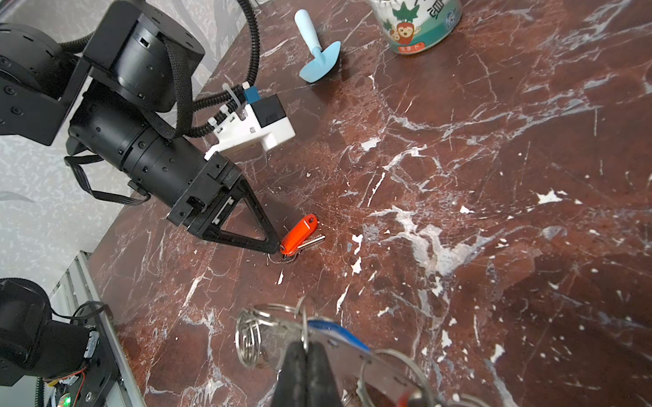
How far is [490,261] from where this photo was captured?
0.707 ft

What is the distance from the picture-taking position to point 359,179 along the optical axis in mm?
308

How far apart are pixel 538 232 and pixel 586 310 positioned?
0.046m

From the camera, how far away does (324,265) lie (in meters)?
0.284

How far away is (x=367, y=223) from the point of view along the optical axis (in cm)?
28.0

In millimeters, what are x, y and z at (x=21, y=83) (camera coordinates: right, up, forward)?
(-201, 74, 180)

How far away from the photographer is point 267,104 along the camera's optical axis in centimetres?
28.9

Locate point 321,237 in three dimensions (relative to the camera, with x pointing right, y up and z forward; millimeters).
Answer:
(-6, -31, 300)

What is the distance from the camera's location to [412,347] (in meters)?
0.217

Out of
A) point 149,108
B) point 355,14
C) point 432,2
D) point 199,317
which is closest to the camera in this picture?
point 149,108

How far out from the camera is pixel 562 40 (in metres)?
0.258

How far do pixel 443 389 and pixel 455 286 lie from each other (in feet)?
0.195

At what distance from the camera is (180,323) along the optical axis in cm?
35.6

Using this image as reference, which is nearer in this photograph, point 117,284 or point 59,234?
point 117,284

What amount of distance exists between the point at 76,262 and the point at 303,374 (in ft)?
2.573

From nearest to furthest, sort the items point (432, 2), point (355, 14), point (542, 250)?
point (542, 250)
point (432, 2)
point (355, 14)

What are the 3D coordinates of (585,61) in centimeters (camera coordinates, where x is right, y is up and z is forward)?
(19.6, 10.2, 24.1)

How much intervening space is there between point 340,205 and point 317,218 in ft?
0.089

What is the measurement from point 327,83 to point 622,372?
1.225ft

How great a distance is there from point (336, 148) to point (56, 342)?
1.394 ft

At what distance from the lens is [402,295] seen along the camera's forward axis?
235mm

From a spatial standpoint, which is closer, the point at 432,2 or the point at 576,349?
the point at 576,349

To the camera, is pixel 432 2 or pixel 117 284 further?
pixel 117 284
